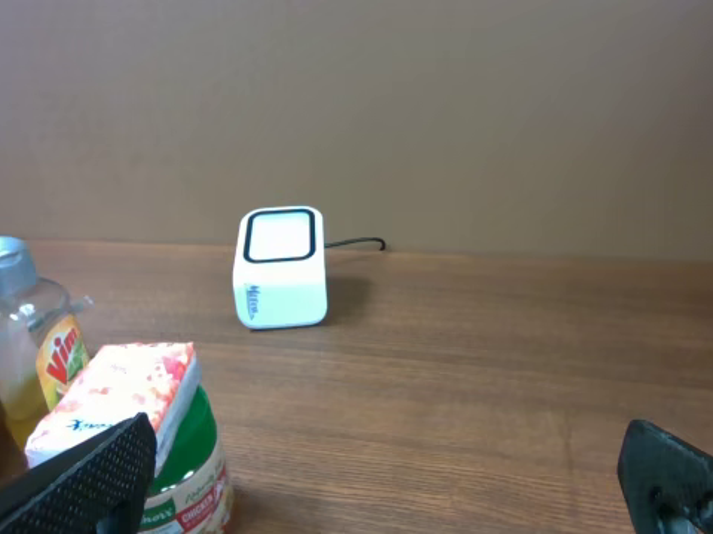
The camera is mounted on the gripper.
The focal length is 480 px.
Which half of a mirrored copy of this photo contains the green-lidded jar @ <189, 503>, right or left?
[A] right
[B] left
[A] right
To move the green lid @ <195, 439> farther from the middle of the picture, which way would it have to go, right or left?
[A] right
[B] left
[B] left
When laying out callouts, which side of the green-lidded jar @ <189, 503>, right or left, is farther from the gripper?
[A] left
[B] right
[A] left
